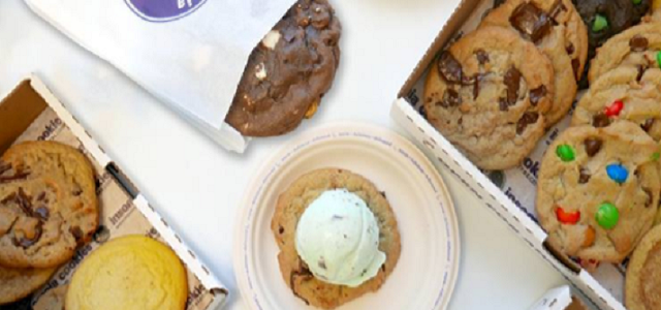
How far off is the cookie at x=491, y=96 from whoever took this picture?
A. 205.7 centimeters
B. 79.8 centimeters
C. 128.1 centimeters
B

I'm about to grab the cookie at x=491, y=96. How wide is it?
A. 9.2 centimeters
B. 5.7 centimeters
A

